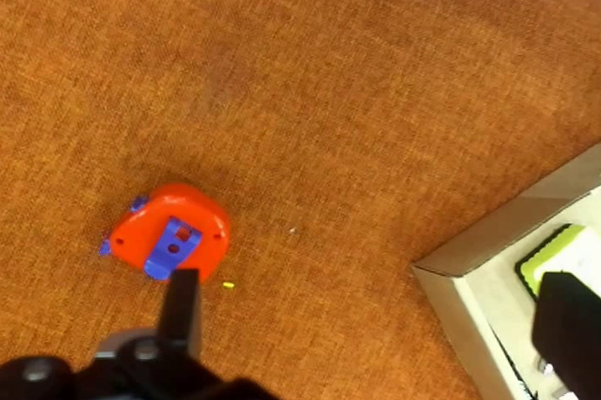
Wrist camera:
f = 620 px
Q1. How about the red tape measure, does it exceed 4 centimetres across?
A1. Yes.

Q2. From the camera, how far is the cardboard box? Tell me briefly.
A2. Close to 36.3 centimetres.

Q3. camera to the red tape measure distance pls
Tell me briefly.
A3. It's roughly 33.1 centimetres from the lens.

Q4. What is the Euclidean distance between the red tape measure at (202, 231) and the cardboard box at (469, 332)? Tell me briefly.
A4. Best guess: 16.9 centimetres.

